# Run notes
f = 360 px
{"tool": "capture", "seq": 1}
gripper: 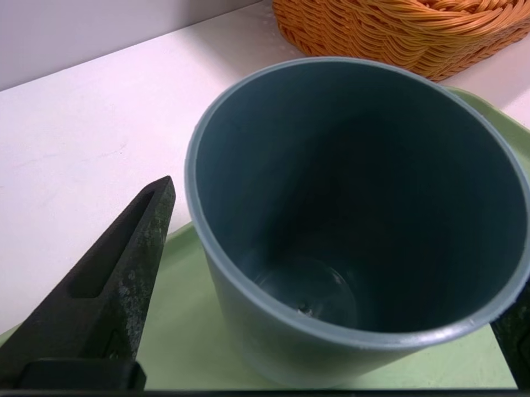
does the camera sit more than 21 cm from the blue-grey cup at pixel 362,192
No.

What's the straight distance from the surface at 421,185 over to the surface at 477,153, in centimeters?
About 1.9 cm.

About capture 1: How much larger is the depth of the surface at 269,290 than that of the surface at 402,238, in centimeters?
About 4.4 cm.

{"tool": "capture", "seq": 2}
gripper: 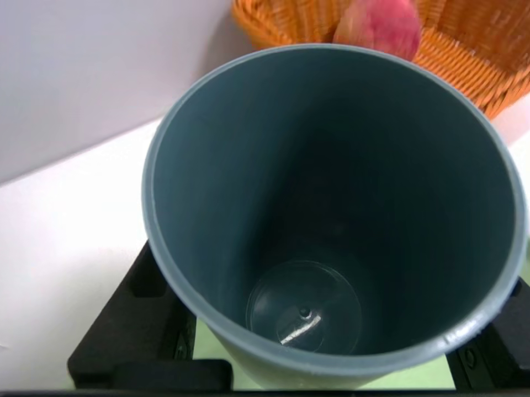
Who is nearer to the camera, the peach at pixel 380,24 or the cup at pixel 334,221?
The cup.

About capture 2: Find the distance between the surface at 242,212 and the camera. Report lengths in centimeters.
About 14.1 cm.

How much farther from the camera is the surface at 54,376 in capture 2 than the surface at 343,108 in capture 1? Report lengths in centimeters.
9.5 cm.

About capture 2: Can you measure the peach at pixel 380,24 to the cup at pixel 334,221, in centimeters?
About 21.1 cm.

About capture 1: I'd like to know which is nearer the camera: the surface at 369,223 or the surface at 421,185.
The surface at 421,185.

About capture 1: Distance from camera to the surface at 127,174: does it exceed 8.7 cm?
Yes.

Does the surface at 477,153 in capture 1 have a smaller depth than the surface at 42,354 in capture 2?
Yes.

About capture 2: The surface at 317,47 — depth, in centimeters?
About 9.9 cm.

